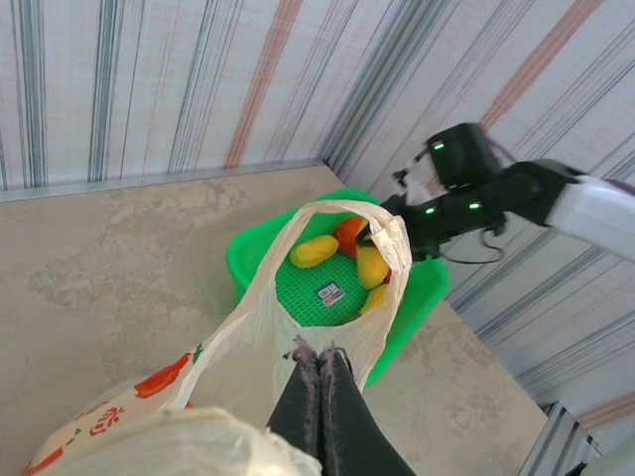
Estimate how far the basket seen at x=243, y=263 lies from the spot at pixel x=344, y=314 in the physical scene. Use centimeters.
20.5
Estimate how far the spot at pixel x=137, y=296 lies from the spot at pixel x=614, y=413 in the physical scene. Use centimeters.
82.6
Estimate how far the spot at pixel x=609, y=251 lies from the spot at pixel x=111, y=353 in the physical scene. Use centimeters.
55.2
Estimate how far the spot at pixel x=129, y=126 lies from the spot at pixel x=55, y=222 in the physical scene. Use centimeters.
18.5
